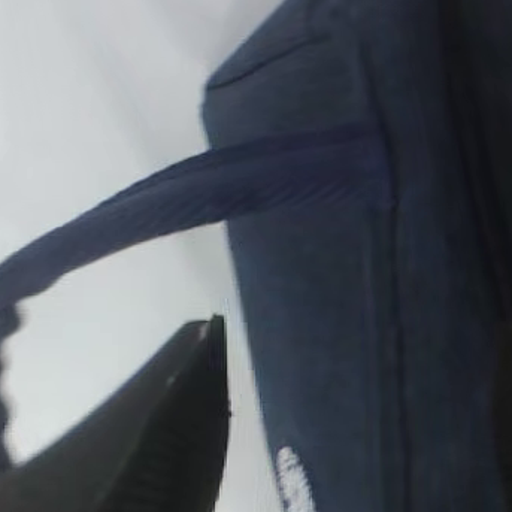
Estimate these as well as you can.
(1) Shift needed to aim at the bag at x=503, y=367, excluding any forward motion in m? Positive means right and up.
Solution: +0.021, +0.009
